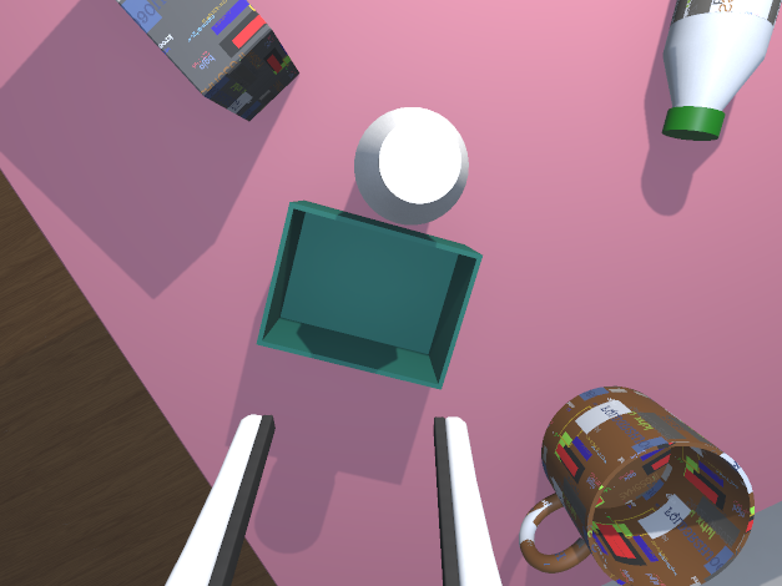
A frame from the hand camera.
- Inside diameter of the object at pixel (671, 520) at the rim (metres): 0.092
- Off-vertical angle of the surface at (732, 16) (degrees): 69
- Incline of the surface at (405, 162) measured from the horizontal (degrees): 0
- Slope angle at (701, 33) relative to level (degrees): 49
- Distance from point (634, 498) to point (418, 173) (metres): 0.314
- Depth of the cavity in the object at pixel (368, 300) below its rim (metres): 0.053
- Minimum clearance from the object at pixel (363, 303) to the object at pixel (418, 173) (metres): 0.006
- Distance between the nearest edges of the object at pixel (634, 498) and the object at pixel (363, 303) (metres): 0.099
